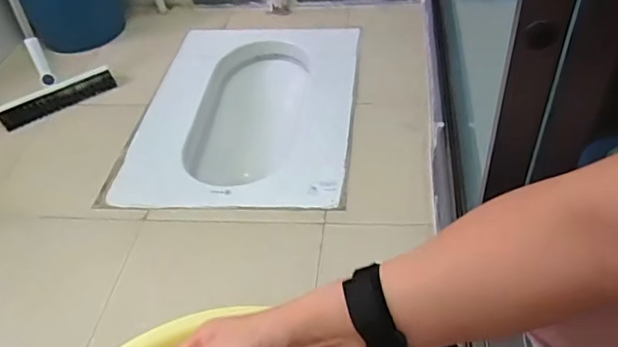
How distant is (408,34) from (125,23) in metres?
0.749

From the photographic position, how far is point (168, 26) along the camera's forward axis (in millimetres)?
1367

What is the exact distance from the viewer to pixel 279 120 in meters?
1.196

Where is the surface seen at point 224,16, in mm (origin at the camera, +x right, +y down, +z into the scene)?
(-215, -402, 1316)

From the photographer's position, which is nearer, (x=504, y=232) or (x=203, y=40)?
(x=504, y=232)

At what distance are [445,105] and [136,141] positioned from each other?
1.905ft

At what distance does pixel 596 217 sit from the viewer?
29.4 centimetres

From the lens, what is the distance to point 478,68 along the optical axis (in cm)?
95.4

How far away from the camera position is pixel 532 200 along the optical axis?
1.081 ft

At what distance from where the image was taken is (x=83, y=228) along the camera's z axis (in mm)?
853

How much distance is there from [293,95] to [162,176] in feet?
1.326

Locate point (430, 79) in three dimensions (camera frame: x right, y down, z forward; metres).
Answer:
(0.242, -0.188, 1.000)

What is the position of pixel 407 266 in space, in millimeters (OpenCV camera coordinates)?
(69, 65, 354)

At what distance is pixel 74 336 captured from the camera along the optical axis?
2.461 feet

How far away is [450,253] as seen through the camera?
0.339 m

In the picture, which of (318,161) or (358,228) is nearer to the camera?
(358,228)

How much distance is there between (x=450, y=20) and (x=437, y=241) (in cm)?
102.0

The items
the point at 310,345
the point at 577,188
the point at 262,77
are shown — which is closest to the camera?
the point at 577,188

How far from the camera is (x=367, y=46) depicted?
1193 mm

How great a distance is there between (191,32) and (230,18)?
0.105m

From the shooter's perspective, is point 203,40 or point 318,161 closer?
point 318,161

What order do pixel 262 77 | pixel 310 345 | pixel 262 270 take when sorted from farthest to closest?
1. pixel 262 77
2. pixel 262 270
3. pixel 310 345

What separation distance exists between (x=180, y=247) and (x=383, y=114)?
0.448 m
